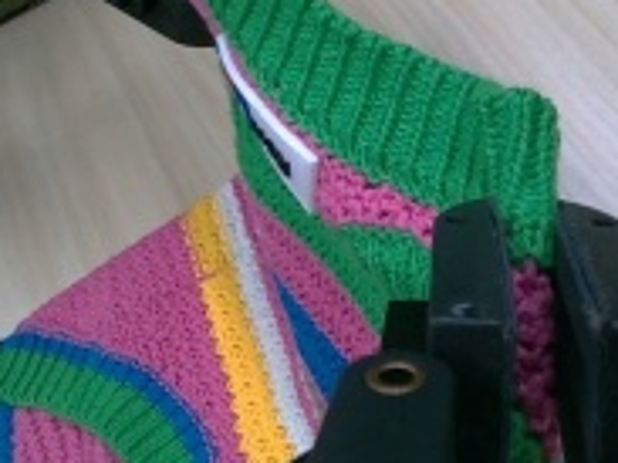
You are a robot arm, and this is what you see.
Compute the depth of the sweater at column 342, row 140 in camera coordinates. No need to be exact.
Approximately 16 centimeters
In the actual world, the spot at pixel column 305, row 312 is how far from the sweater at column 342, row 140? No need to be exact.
Approximately 6 centimeters
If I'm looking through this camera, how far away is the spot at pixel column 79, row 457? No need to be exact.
Approximately 24 centimeters
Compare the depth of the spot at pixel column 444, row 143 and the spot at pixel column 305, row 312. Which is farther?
The spot at pixel column 305, row 312
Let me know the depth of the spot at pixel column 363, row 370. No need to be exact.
Approximately 7 centimeters
